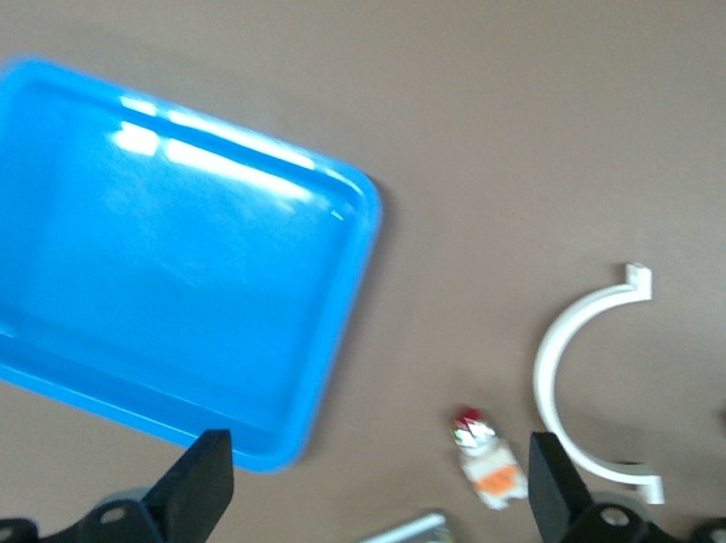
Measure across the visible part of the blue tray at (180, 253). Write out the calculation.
Real size ≈ 26.3 cm
Edge pixels: (99, 415), (203, 114)
Size in pixels = √((203 − 99)² + (415 − 114)²) = 318 px
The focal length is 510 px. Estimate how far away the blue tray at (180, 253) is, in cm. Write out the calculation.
Distance from the camera = focal length × real size ÷ size in pixels = 510 × 26.3 ÷ 318 = 42.2 cm
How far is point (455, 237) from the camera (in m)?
0.424
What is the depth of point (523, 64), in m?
0.412
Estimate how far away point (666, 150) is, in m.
0.413
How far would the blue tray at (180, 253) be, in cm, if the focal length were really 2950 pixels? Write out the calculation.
Distance from the camera = focal length × real size ÷ size in pixels = 2950 × 26.3 ÷ 318 = 244.0 cm
